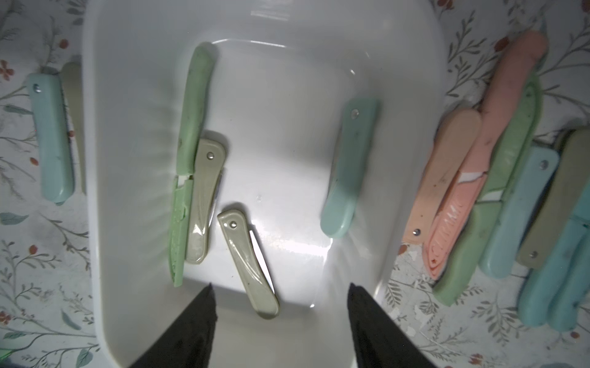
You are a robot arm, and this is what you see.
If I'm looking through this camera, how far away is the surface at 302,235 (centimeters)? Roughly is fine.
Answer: roughly 17 cm
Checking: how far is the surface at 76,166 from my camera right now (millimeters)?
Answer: roughly 177 mm
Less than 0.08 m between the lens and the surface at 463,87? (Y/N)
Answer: N
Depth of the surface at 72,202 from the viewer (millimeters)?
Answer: roughly 185 mm
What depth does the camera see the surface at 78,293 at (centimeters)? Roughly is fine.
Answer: roughly 21 cm
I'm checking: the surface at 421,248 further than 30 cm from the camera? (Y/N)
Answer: N
